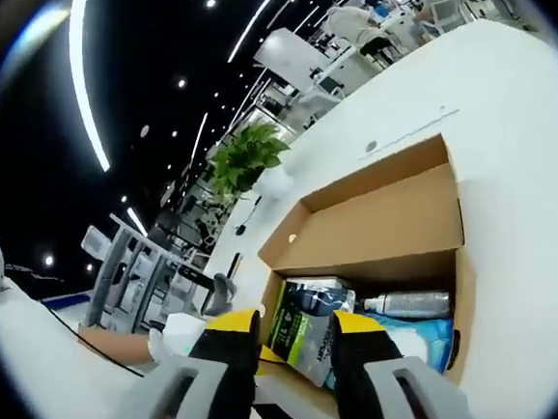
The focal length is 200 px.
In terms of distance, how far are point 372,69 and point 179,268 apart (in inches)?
129.73

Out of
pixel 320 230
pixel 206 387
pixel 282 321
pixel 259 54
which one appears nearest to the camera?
pixel 206 387

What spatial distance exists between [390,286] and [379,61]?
9.473ft

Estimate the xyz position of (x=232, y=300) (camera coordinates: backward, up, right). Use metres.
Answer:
(-0.681, -0.332, -0.175)

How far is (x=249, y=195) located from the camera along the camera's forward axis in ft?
5.202

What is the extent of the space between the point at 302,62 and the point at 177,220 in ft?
16.135

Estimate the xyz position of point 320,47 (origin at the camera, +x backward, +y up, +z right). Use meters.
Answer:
(-4.228, 4.504, 1.059)

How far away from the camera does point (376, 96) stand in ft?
1.976

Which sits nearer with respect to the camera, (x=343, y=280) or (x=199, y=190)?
(x=343, y=280)

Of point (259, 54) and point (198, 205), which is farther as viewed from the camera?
point (198, 205)

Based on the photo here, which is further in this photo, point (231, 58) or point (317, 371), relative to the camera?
point (231, 58)

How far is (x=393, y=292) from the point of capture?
0.634ft

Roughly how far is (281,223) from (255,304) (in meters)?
0.282

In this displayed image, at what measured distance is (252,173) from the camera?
30.07 inches

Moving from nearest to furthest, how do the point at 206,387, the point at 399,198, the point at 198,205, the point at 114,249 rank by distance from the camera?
the point at 206,387, the point at 399,198, the point at 114,249, the point at 198,205

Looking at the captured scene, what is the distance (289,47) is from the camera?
418.5 centimetres

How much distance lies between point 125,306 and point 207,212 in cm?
403.2

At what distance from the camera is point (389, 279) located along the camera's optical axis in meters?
0.190

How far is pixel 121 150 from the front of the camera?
2.530 m

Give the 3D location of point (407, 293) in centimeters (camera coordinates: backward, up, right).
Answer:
(-17.2, -8.9, 13.8)

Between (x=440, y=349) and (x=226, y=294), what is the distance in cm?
73.9

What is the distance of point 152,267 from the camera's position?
1973 millimetres

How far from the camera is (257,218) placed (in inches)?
39.04
